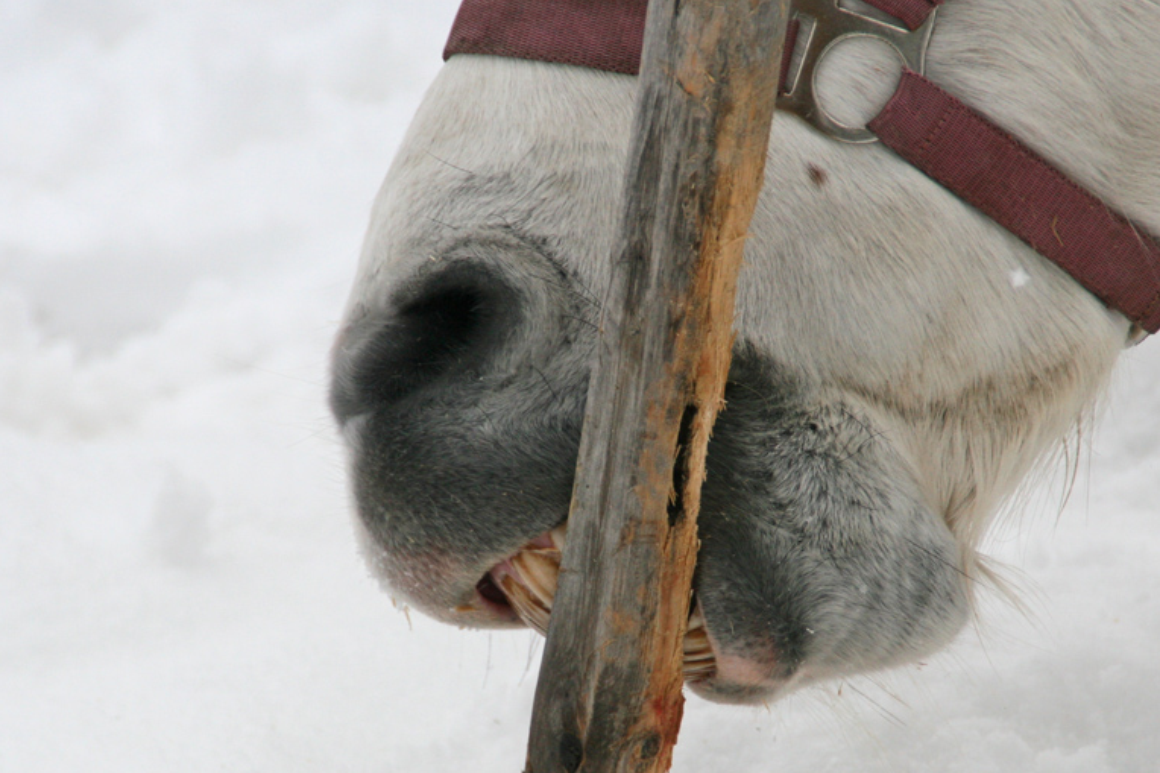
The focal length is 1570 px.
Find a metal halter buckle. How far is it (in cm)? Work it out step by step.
Pixel: (837, 28)
Endpoints: (797, 114), (867, 5)
Apparent size = sqrt((867 - 797)^2 + (114 - 5)^2) = 130 px
Actual size ≈ 4.5 cm
Distance from the camera = focal length * actual size / apparent size = 1570 * 4.5 / 130 = 54.3 cm
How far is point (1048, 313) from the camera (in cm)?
57.6
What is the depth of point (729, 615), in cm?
53.0
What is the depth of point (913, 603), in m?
0.547
